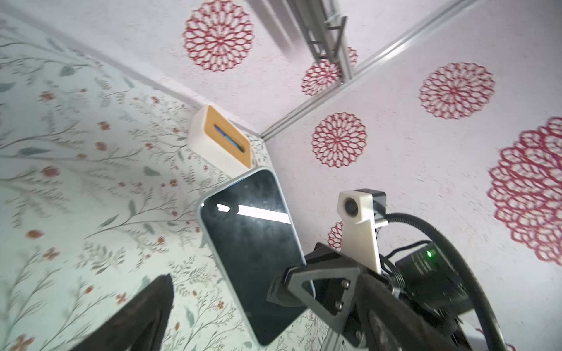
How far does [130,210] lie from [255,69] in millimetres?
484

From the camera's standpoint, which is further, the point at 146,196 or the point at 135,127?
the point at 135,127

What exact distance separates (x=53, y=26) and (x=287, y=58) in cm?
51.1

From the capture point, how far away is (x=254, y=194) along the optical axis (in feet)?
0.547

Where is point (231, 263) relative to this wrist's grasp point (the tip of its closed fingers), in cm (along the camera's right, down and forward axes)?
(-2.7, 1.8, 6.8)

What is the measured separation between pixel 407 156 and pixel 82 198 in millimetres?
834

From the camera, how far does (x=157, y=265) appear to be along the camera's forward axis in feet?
1.019

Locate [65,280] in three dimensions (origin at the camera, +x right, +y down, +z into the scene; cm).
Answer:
(-22.6, 11.4, 22.4)

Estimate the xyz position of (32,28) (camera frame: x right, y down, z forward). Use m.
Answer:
(-0.361, -0.214, 0.305)

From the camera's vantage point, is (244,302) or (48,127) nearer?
(244,302)

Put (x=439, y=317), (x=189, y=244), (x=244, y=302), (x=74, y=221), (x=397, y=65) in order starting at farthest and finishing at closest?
(x=397, y=65), (x=189, y=244), (x=74, y=221), (x=439, y=317), (x=244, y=302)

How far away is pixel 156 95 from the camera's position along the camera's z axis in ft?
1.516

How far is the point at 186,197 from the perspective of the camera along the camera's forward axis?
409 millimetres

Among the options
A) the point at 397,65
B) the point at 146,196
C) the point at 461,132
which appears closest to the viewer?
the point at 146,196

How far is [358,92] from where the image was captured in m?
0.761

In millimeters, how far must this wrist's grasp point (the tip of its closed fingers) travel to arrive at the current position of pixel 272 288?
104

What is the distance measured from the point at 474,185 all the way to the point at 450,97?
10.20 inches

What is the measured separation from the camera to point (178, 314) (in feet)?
1.002

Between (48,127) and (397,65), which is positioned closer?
(48,127)

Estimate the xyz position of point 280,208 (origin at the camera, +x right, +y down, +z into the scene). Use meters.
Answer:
(0.014, 0.029, 0.179)

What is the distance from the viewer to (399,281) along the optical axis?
23.5cm

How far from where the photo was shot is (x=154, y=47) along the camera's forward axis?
0.443 m

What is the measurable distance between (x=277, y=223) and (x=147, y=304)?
11.8cm

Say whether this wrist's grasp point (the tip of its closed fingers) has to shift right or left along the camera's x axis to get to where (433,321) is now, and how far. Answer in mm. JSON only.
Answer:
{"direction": "right", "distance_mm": 197}

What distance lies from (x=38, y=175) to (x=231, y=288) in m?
0.276

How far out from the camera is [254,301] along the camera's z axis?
176 millimetres

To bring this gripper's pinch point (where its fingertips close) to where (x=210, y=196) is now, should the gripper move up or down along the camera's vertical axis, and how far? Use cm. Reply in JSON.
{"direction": "up", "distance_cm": 3.5}
